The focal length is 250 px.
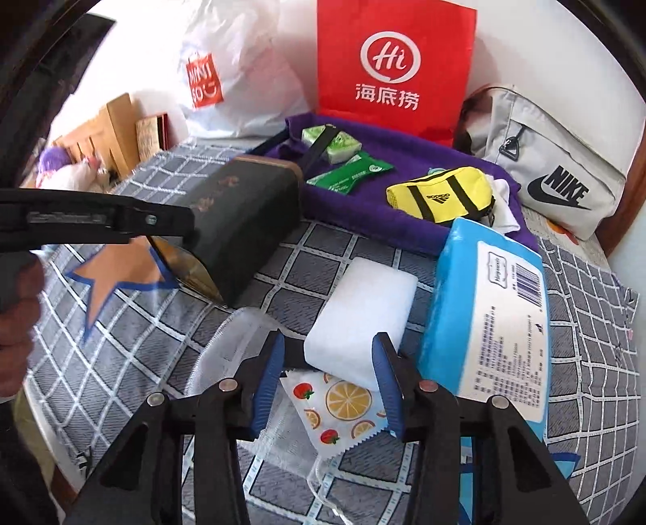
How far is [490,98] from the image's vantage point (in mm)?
244

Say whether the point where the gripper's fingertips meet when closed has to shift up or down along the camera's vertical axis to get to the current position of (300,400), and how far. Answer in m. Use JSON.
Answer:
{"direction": "down", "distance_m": 0.038}

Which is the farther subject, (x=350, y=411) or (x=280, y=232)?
(x=280, y=232)

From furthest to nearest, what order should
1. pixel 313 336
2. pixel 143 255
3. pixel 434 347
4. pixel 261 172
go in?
pixel 143 255 → pixel 261 172 → pixel 313 336 → pixel 434 347

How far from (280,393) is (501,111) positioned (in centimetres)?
44.2

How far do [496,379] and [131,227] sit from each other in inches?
7.55

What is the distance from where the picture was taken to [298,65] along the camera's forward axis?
339 mm

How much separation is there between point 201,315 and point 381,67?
0.38 meters

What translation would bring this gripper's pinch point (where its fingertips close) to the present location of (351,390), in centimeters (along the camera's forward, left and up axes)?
(1.1, -1.3, -3.4)

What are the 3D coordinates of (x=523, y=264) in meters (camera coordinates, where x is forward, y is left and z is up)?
(0.141, -0.143, 0.008)

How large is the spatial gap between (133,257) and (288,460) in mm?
245

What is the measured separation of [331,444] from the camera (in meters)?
0.12

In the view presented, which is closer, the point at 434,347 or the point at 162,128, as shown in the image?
the point at 434,347

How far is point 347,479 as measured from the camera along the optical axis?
11.1cm

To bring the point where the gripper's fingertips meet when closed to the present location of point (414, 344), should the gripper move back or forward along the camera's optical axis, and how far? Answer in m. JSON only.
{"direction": "forward", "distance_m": 0.040}

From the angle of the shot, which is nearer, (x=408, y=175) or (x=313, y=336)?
(x=313, y=336)

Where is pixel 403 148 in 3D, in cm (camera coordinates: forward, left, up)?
(32.7, -11.4, 19.0)

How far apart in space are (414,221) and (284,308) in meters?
0.13

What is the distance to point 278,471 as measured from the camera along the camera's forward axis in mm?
113

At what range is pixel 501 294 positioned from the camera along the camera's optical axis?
126 mm

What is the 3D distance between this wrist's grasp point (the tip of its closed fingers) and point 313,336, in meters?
0.01

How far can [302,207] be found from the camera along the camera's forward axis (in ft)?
0.75

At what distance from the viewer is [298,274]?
204 millimetres

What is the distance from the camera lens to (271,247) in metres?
0.21

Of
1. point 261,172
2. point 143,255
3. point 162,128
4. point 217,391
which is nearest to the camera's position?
point 217,391

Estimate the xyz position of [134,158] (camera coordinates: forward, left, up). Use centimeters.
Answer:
(60.7, 68.8, 41.4)

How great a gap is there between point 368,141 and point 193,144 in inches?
12.31
